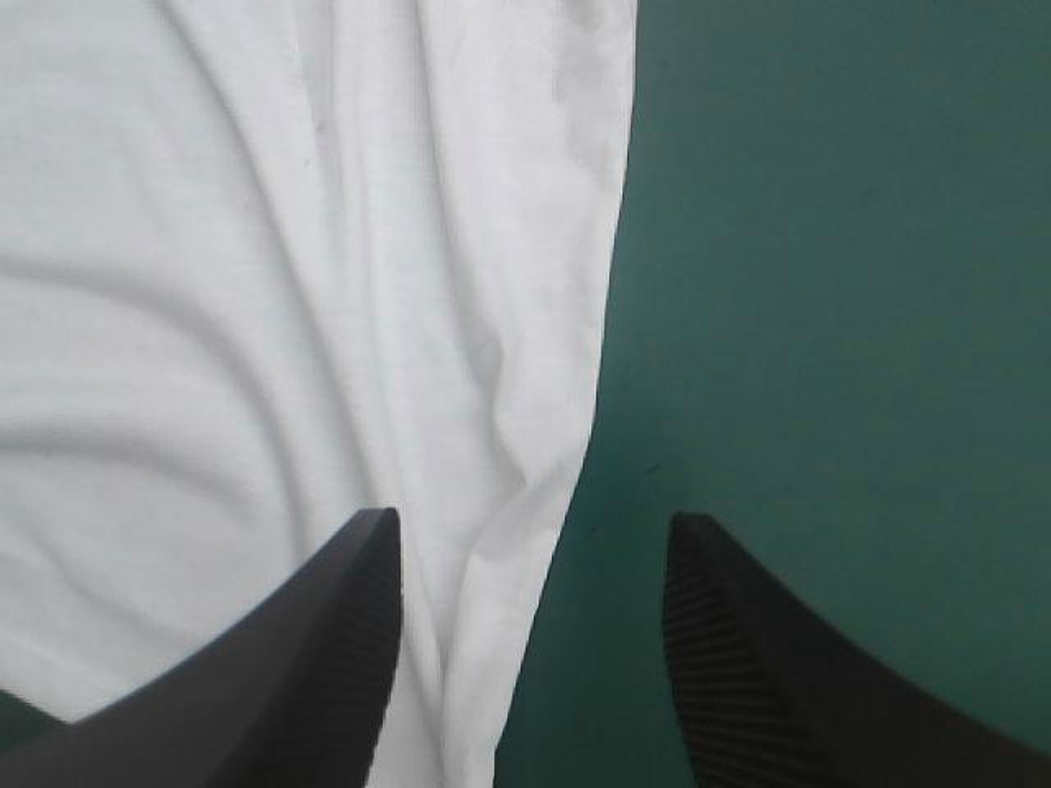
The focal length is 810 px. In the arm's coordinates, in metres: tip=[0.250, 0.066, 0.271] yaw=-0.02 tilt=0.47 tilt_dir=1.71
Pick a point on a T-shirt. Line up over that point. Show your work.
T-shirt: at (247, 279)
Spot straight below the gripper: (564, 491)
Gap right in the picture ≈ -0.124 m
Gap up in the picture ≈ 0.079 m
Picture right, in the arm's axes = (cos(yaw), sin(yaw)) = (cos(-0.02), sin(-0.02)) = (1.000, -0.020)
Picture up, in the arm's axes = (-sin(yaw), cos(yaw)) = (0.020, 1.000)
Move = gap right * picture right + gap up * picture up = -0.124 * (1.000, -0.020) + 0.079 * (0.020, 1.000) = (-0.122, 0.081) m
Goal = tip + move = (0.250, 0.066) + (-0.122, 0.081) = (0.128, 0.147) m
Length of the move = sqrt((-0.122)^2 + 0.081^2) = 0.146 m
Already lined up (within 0.02 m)? 0.146 >= 0.02, so no
